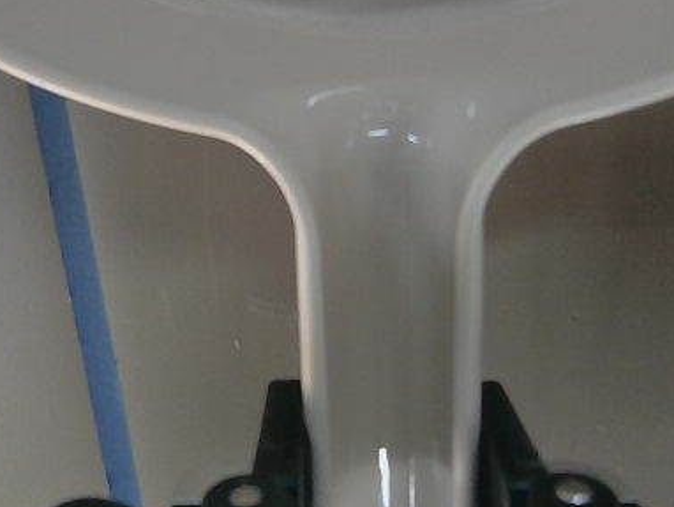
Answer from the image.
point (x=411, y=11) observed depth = 0.18 meters.
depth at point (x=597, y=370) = 0.23 meters.
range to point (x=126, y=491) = 0.26 meters.
